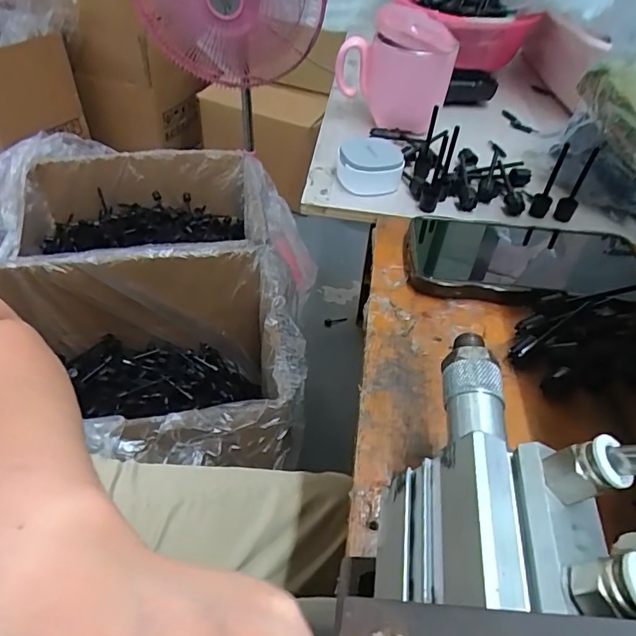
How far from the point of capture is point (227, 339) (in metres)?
0.871

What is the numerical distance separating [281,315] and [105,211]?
22.12 inches

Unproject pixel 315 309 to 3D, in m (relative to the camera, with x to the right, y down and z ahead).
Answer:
(-0.006, -0.023, 1.320)

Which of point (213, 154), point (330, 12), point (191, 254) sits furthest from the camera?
point (330, 12)

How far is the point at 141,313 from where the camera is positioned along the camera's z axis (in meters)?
0.812

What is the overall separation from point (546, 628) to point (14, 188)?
2.957ft

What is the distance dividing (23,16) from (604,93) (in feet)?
5.811

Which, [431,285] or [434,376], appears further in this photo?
[431,285]

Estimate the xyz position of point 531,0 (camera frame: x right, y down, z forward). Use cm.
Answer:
(24.5, -36.3, 56.6)

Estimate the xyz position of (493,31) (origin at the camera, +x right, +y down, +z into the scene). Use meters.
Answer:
(0.199, -0.324, 0.560)

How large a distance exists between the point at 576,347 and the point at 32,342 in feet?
0.998

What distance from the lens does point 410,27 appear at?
1.402ft

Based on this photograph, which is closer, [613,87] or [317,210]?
[613,87]

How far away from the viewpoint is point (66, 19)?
57.00 inches

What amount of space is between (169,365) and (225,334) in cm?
10.8

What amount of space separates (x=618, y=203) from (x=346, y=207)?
0.771 feet

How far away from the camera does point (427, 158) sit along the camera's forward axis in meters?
0.429

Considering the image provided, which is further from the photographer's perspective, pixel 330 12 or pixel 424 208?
pixel 330 12

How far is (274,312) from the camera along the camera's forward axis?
2.236 feet

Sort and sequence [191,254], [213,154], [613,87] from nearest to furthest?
[613,87] < [191,254] < [213,154]

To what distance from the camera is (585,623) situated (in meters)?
0.108

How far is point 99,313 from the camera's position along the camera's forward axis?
0.814 meters

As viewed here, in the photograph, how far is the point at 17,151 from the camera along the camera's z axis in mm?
823
